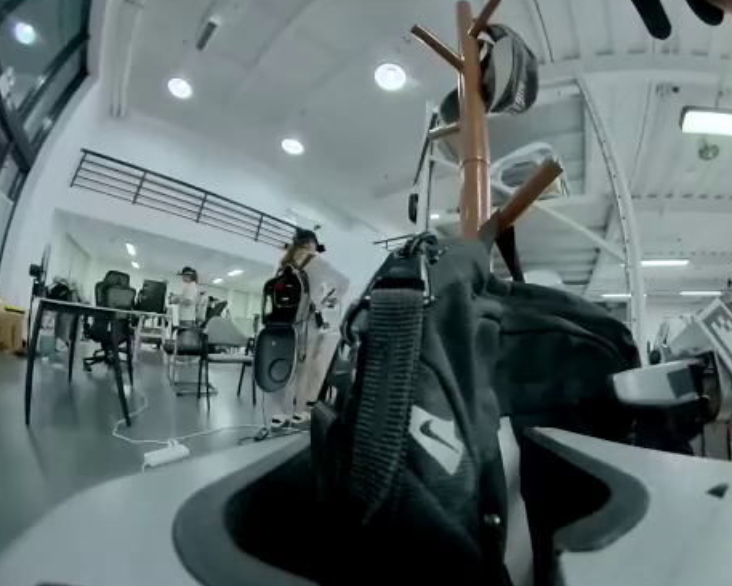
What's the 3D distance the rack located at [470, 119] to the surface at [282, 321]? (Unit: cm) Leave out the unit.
159.9
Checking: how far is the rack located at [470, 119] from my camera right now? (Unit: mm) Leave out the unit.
233
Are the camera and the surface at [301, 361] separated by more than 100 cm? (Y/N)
Y
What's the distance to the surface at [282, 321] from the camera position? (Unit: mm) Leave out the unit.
1630
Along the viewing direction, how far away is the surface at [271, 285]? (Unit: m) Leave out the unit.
1.703
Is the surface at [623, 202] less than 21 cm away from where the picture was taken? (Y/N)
N
